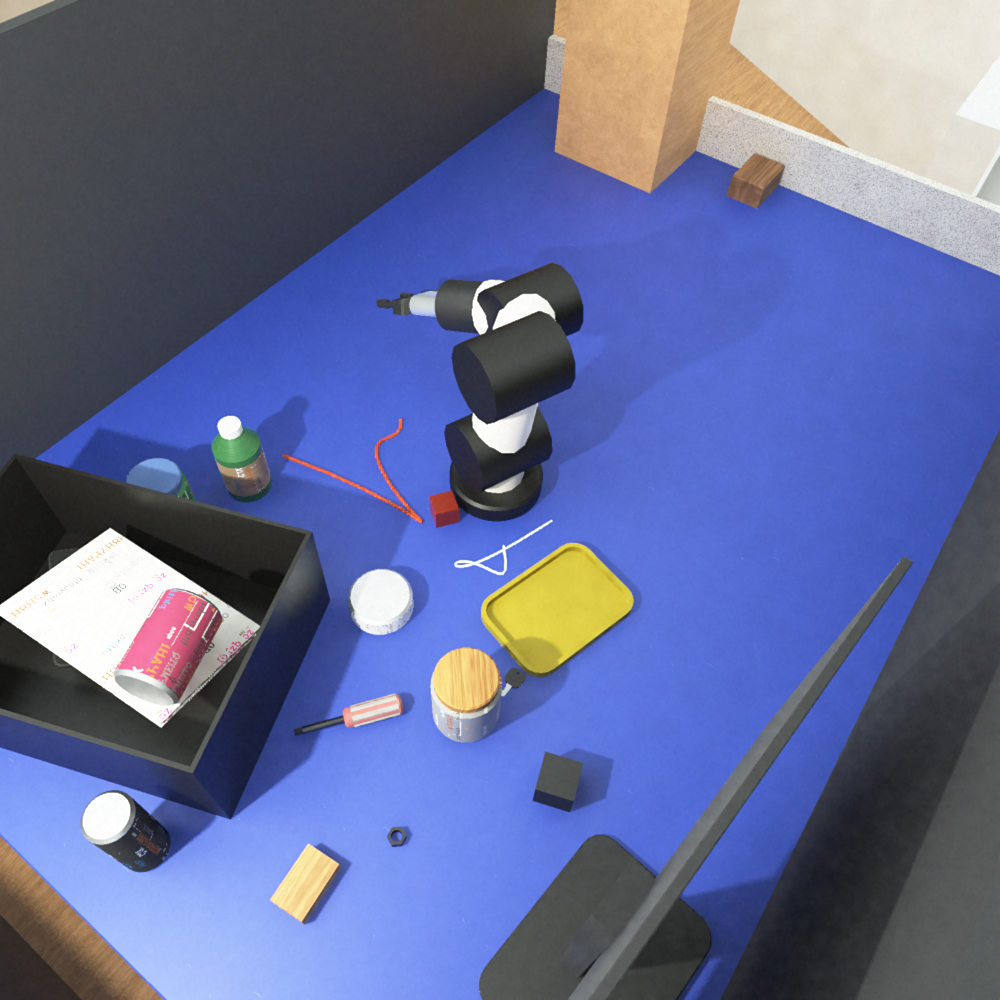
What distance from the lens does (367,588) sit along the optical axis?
3.657 feet

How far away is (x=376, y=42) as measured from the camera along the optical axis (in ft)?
4.632

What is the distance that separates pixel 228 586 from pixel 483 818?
46.3cm

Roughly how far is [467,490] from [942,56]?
8.200 ft

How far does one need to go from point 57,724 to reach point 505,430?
2.164 feet

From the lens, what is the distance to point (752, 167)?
5.539ft

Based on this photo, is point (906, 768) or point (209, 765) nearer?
point (906, 768)

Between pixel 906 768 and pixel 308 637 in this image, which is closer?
pixel 906 768

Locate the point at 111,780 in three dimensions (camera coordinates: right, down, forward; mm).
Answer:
(-454, 327, 981)

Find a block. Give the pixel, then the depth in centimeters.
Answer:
(306, 884), 91.5 centimeters

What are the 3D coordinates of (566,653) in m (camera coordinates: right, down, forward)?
(0.086, 0.200, 1.093)

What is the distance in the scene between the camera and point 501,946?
0.899 m

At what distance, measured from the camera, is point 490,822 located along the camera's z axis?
3.217 ft

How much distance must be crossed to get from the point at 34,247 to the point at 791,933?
1.175m

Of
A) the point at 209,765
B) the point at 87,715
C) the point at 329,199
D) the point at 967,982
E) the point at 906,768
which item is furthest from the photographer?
the point at 329,199

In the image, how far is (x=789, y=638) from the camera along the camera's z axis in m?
1.134

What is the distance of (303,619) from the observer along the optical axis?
1051 millimetres

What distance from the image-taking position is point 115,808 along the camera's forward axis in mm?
846
